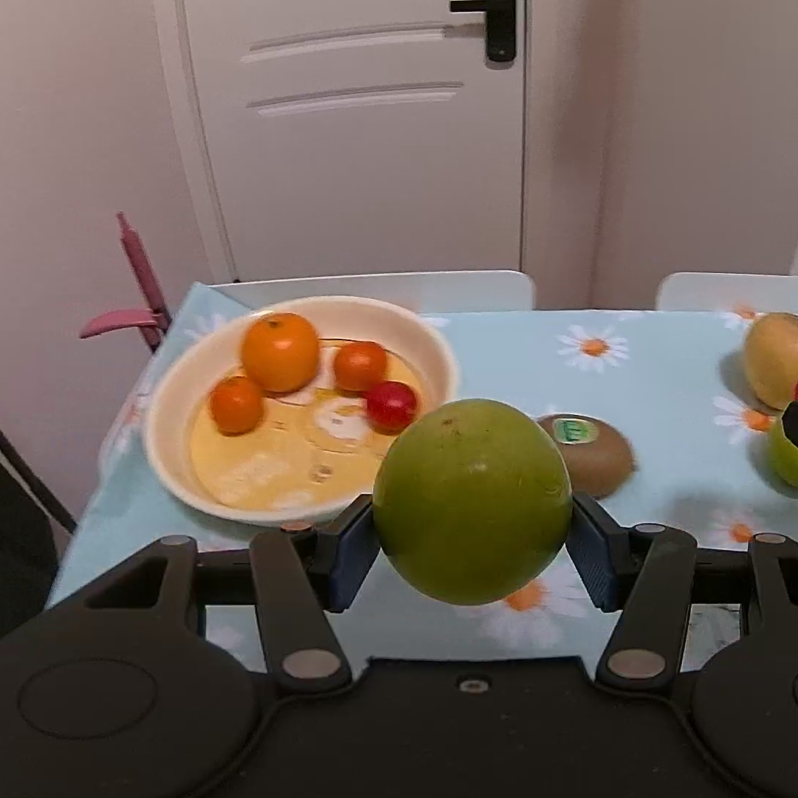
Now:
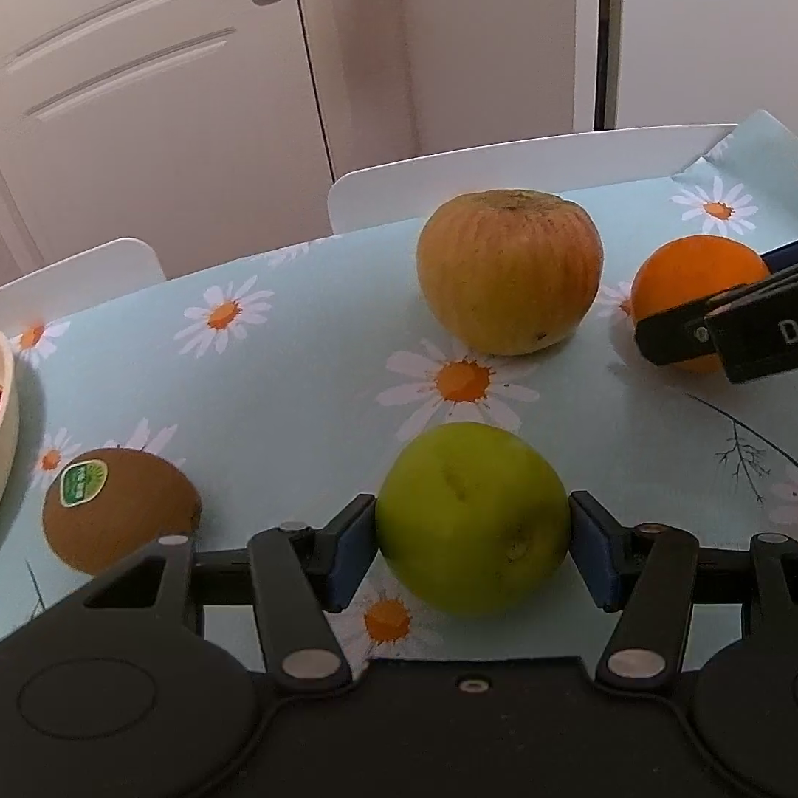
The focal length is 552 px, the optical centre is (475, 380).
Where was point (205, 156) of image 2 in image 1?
[413, 190]
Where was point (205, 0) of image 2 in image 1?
[442, 51]
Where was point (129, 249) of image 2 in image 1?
[516, 280]
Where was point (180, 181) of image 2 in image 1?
[383, 207]
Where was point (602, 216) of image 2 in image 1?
out of view
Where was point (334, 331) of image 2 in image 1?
[677, 375]
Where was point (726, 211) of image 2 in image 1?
out of view
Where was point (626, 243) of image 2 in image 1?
out of view
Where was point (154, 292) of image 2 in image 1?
[526, 316]
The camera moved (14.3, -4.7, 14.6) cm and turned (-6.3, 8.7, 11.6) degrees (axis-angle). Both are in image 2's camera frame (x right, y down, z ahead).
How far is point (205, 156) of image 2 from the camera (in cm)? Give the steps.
Same point in image 1: (413, 190)
Lens distortion: too large to triangulate
Depth by eye ≈ 99.9 cm
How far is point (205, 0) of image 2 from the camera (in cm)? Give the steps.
Same point in image 1: (442, 51)
Lens distortion: too large to triangulate
Depth by eye ≈ 76.4 cm
